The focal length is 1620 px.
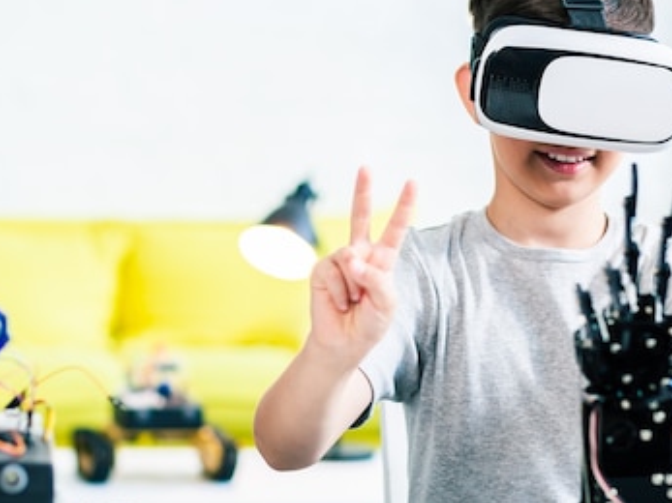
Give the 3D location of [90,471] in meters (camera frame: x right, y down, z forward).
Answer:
(-0.41, 0.37, 2.70)

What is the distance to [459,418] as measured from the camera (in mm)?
1530

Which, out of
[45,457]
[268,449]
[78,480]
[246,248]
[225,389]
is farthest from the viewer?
[225,389]

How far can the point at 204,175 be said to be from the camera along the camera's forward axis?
4.51 meters

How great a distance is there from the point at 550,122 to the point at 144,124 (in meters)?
3.44

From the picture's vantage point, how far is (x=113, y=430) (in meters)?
2.94

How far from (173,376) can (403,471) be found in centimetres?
167

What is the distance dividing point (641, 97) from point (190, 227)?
326 cm

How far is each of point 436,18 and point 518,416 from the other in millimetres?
3208

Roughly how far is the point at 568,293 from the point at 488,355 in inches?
3.8

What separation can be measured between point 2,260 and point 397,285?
8.82 feet

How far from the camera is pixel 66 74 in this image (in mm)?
4441

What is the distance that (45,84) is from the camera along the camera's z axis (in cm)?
443

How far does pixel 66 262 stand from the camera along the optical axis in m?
4.18

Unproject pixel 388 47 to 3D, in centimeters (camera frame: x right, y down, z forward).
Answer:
(15, -58, 460)

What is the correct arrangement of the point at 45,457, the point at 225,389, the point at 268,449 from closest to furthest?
the point at 45,457, the point at 268,449, the point at 225,389

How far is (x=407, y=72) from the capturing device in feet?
15.1

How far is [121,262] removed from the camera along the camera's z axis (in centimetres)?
432

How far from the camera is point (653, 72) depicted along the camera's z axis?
1.12 metres

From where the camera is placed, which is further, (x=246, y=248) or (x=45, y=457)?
(x=246, y=248)

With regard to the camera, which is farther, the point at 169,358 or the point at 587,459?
the point at 169,358

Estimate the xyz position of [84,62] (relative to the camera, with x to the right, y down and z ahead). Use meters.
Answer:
(-0.69, -0.52, 4.45)
